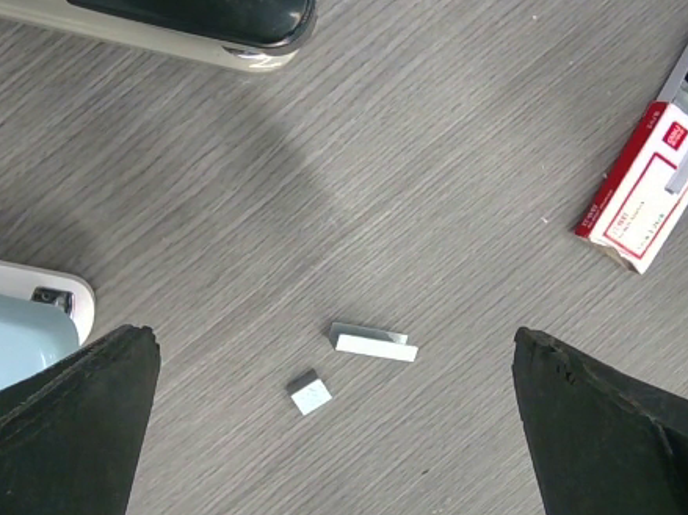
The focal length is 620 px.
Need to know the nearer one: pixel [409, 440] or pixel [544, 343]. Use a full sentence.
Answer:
Looking at pixel [409, 440] and pixel [544, 343], what sits nearer the lens is pixel [544, 343].
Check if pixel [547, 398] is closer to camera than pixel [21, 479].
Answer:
No
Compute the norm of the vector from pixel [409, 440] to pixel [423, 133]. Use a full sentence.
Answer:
The 3D distance between pixel [409, 440] and pixel [423, 133] comes to 14.1 cm.
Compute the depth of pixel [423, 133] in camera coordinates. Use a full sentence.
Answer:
The camera sees pixel [423, 133] at a depth of 24.8 cm.
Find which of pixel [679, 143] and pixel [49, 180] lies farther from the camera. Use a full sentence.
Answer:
Between pixel [679, 143] and pixel [49, 180], the object deeper in the scene is pixel [679, 143].
